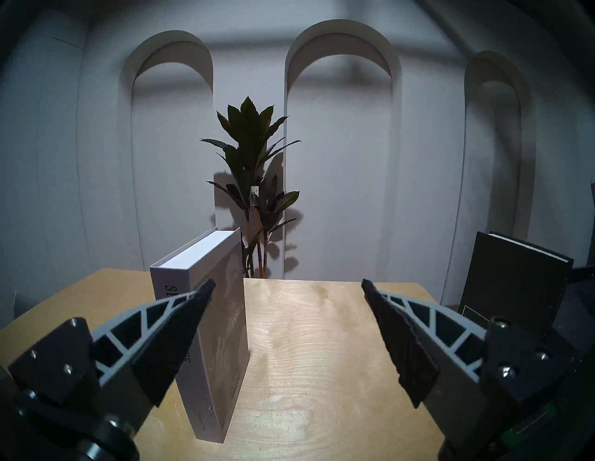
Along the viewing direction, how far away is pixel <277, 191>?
Roughly 5.2ft.
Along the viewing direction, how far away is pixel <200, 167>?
Roughly 5.7ft.
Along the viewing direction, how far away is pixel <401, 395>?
Roughly 1.1ft.
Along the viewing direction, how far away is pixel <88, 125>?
Roughly 4.9ft.
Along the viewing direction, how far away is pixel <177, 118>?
Roughly 5.4ft.
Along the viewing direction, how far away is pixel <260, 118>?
Roughly 3.9ft.
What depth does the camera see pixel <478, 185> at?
Around 5.5ft.
